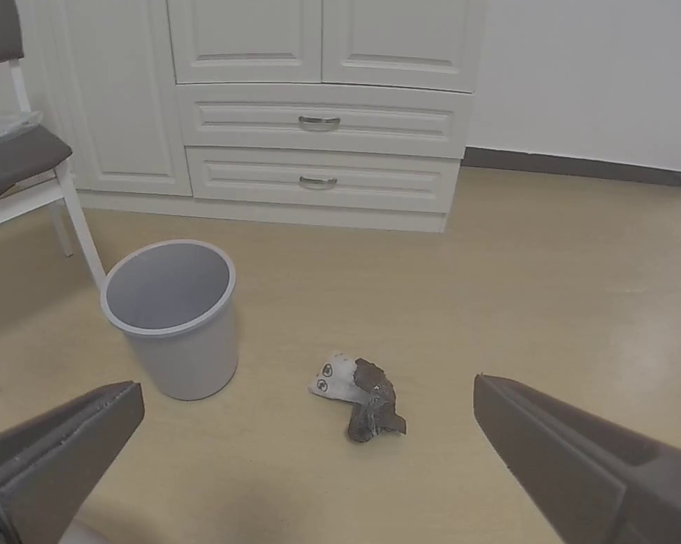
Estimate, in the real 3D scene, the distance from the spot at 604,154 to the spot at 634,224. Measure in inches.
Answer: 16.4
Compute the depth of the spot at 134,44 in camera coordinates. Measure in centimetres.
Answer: 74.1
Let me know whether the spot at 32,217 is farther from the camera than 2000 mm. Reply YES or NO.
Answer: NO.
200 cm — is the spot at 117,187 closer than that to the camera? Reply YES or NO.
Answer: YES.
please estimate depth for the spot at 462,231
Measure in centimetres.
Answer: 115.1
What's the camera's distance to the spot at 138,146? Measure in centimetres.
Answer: 94.6
